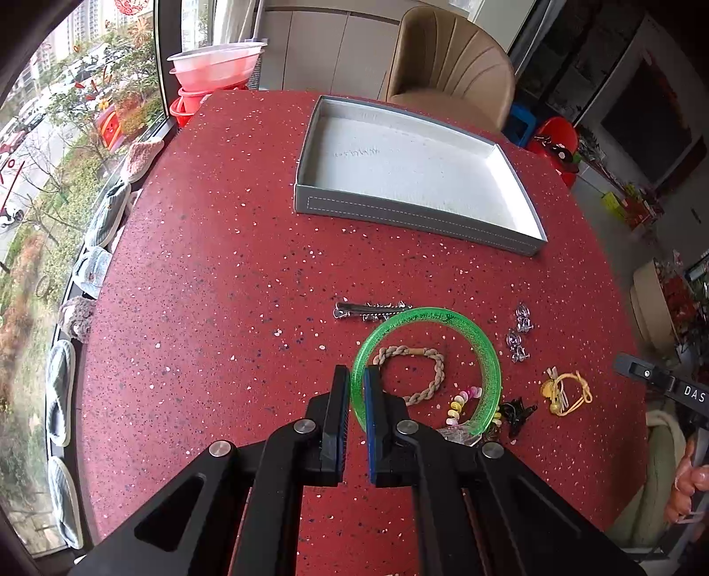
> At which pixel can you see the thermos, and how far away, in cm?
This photo doesn't show any thermos.
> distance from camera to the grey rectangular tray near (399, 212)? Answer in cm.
24.2 centimeters.
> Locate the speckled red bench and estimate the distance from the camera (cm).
(213, 265), 20.4 centimeters
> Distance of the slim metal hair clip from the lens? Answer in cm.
21.2 centimeters.
